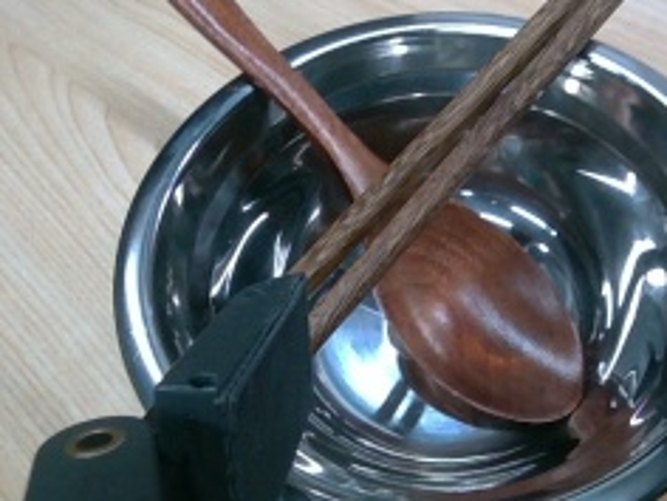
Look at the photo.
The distance from the camera to the round shiny steel bowl at pixel (264,179) is 16 cm.
In camera coordinates, the reddish-brown wooden spoon at pixel (481,312) has a depth of 14 cm.
The point at (662,29) lies at roughly 22 cm from the camera.
For the point at (1,287) versus the point at (544,383), closer to the camera is the point at (544,383).
The estimated distance from the reddish-brown wooden spoon at pixel (481,312) to the point at (21,46) is 23 cm.
